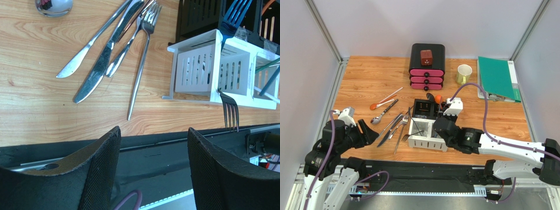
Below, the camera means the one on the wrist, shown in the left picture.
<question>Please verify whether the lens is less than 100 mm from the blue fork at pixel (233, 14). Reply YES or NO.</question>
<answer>NO</answer>
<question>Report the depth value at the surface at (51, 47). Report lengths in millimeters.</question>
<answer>295 mm</answer>
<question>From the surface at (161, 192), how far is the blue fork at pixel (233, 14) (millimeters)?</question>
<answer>355 mm</answer>
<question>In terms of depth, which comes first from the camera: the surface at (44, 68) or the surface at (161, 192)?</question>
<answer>the surface at (44, 68)</answer>
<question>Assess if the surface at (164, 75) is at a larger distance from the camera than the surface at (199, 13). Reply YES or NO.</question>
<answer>YES</answer>
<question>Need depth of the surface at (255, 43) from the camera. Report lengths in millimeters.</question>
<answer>313 mm</answer>
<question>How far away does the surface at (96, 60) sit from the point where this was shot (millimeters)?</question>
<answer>326 mm</answer>
